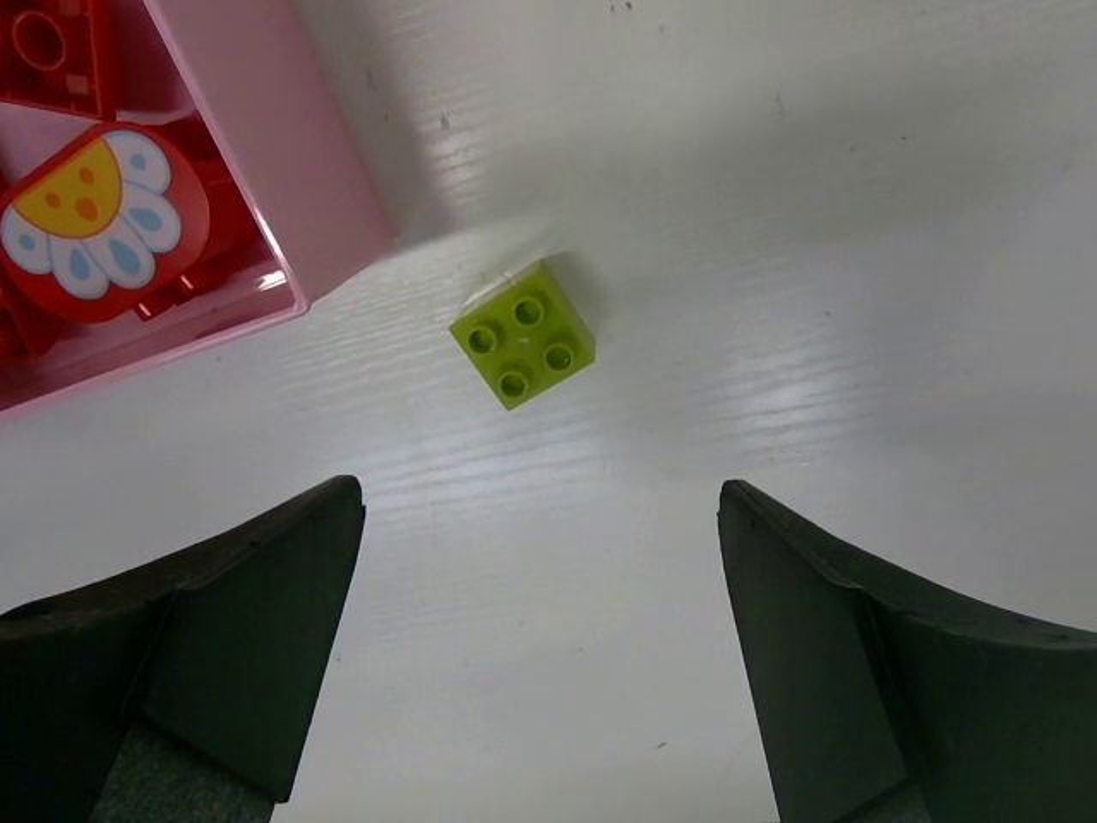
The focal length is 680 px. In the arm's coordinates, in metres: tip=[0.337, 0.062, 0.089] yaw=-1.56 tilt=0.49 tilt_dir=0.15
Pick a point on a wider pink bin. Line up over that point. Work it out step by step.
Wider pink bin: pixel (233, 60)
Going straight down, the gripper lands at: (564, 375)
Error right in the image ~ -0.066 m
Error up in the image ~ 0.088 m
Image right, in the arm's axes = (cos(yaw), sin(yaw)) = (cos(-1.56), sin(-1.56)) = (0.011, -1.000)
Image up, in the arm's axes = (-sin(yaw), cos(yaw)) = (1.000, 0.011)
Move = error right * image right + error up * image up = -0.066 * (0.011, -1.000) + 0.088 * (1.000, 0.011) = (0.087, 0.067) m
New position = tip + move = (0.337, 0.062) + (0.087, 0.067) = (0.424, 0.129) m
Distance to move = sqrt(0.087**2 + 0.067**2) = 0.110 m
Lined up before the move (within 0.02 m)? 0.110 >= 0.02, so no
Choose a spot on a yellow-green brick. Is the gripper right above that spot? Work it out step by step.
Yellow-green brick: pixel (523, 338)
Going straight down, the gripper lands at: (564, 375)
Error right in the image ~ -0.011 m
Error up in the image ~ 0.017 m
Image right, in the arm's axes = (cos(yaw), sin(yaw)) = (cos(-1.56), sin(-1.56)) = (0.011, -1.000)
Image up, in the arm's axes = (-sin(yaw), cos(yaw)) = (1.000, 0.011)
Move = error right * image right + error up * image up = -0.011 * (0.011, -1.000) + 0.017 * (1.000, 0.011) = (0.017, 0.011) m
New position = tip + move = (0.337, 0.062) + (0.017, 0.011) = (0.354, 0.073) m
Distance to move = sqrt(0.017**2 + 0.011**2) = 0.02025 m
Lined up (within 0.02 m)? 0.02025 >= 0.02, so no
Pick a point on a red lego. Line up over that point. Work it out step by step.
Red lego: pixel (134, 222)
Going straight down, the gripper lands at: (564, 375)
Error right in the image ~ -0.107 m
Error up in the image ~ 0.052 m
Image right, in the arm's axes = (cos(yaw), sin(yaw)) = (cos(-1.56), sin(-1.56)) = (0.011, -1.000)
Image up, in the arm's axes = (-sin(yaw), cos(yaw)) = (1.000, 0.011)
Move = error right * image right + error up * image up = -0.107 * (0.011, -1.000) + 0.052 * (1.000, 0.011) = (0.051, 0.108) m
New position = tip + move = (0.337, 0.062) + (0.051, 0.108) = (0.388, 0.170) m
Distance to move = sqrt(0.051**2 + 0.108**2) = 0.119 m
Lined up before the move (within 0.02 m)? 0.119 >= 0.02, so no
